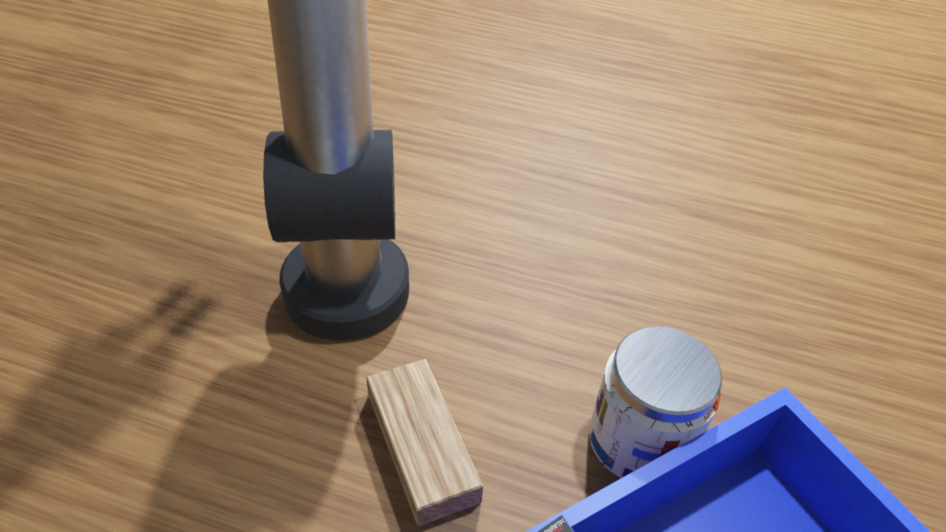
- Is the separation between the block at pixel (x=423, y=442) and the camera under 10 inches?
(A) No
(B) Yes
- (A)
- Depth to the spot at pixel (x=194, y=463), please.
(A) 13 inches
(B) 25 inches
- (B)
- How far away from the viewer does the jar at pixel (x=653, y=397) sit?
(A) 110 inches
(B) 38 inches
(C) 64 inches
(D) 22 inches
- (D)
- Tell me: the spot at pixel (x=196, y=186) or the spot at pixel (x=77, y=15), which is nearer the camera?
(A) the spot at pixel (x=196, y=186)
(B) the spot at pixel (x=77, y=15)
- (A)
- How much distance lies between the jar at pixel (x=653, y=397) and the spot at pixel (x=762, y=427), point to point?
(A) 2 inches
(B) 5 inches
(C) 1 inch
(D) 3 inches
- (B)
